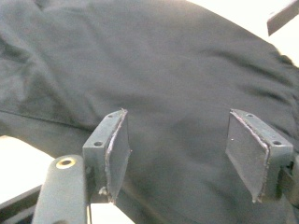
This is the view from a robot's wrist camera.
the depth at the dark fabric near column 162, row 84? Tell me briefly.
Looks like 0.213 meters.
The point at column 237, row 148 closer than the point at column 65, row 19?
Yes.
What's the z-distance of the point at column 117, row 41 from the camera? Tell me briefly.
The camera is 0.241 meters from the point at column 117, row 41.
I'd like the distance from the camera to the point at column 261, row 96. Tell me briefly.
Approximately 0.218 meters.
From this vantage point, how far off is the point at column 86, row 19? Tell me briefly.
Roughly 0.256 meters from the viewpoint.
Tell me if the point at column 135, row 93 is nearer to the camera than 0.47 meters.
Yes.
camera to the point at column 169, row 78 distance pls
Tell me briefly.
Roughly 0.219 meters from the viewpoint.
